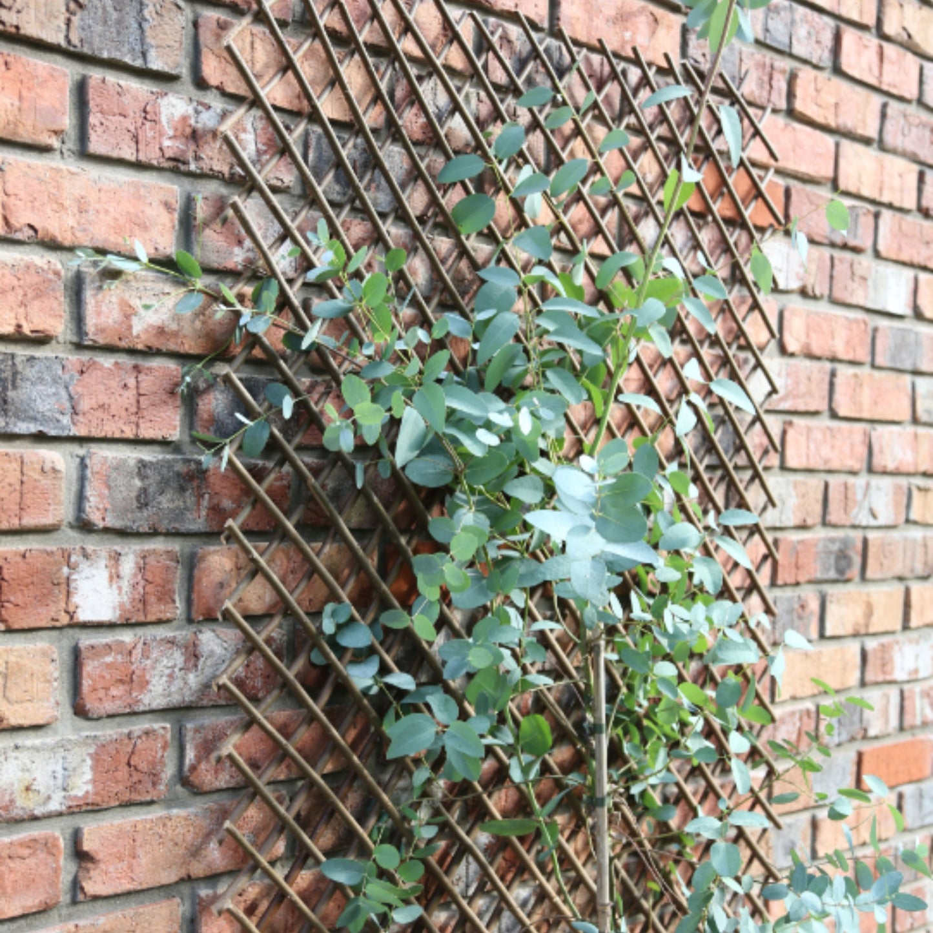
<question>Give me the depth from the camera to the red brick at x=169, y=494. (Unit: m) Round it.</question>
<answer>Close to 1.33m.</answer>
